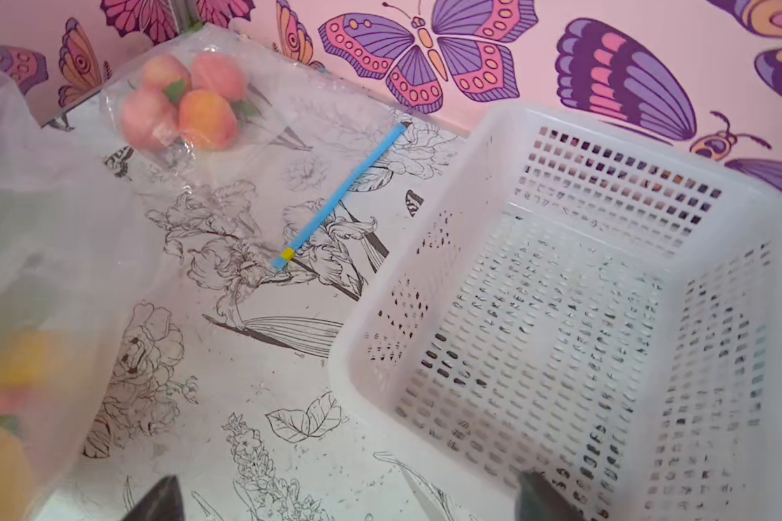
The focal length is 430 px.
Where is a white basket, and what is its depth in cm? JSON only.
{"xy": [572, 333], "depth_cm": 40.5}
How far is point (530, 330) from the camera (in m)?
0.410
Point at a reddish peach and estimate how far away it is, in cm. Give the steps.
Position in the image: (148, 113)
Endpoints: (120, 120), (176, 120)
Size in pixels = 176 - 120 = 56 px
True size ≈ 6.4 cm
Distance from the camera = focal length · true size / size in pixels = 430 · 6.4 / 56 = 49.1 cm
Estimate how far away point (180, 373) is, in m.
0.396
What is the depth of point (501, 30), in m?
0.497
